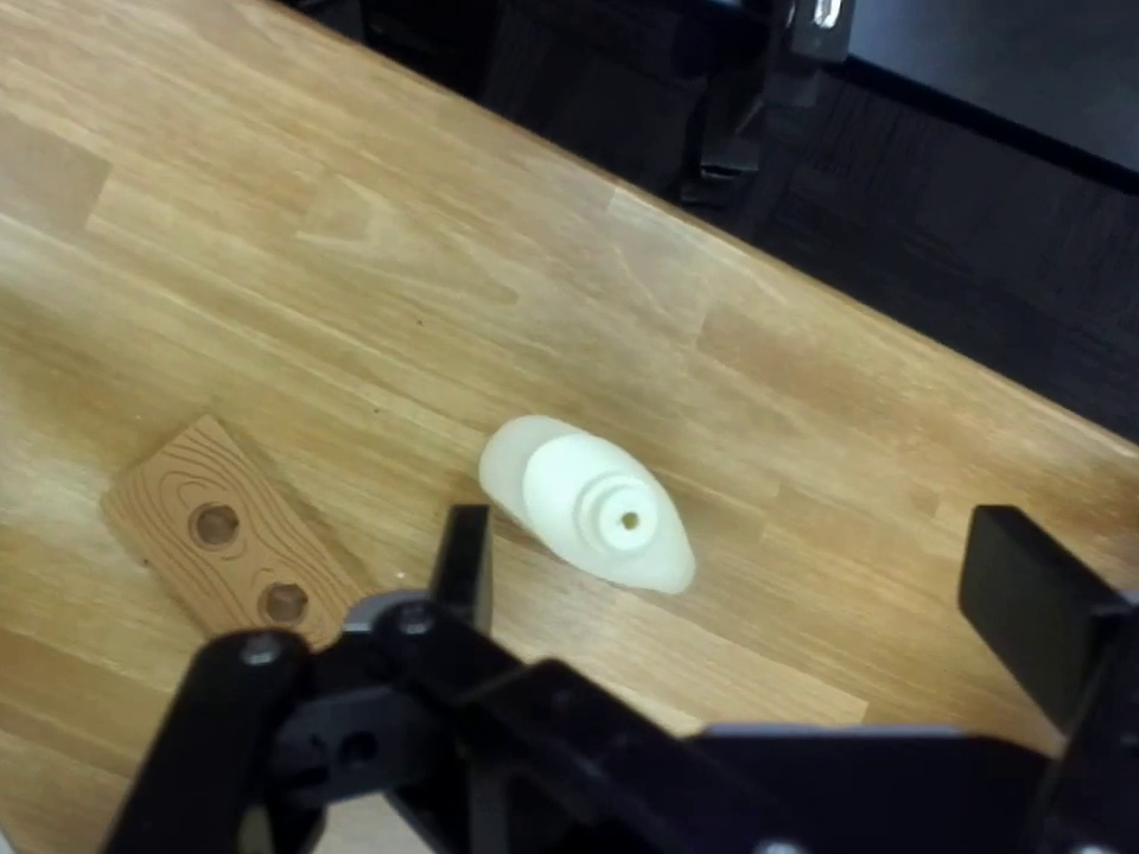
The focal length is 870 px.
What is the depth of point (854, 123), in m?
1.077
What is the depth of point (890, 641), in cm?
29.1
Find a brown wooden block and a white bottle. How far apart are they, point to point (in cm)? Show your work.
Brown wooden block: pixel (203, 517), depth: about 25.4 cm
White bottle: pixel (572, 488), depth: about 19.3 cm
Difference across the image: about 10.8 cm
Depth difference = 25.4 - 19.3 = 6.1 cm
Total distance = sqrt(difference across the image^2 + depth difference^2) = sqrt(10.8^2 + 6.1^2) = 12.4 cm
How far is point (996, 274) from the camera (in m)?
1.112
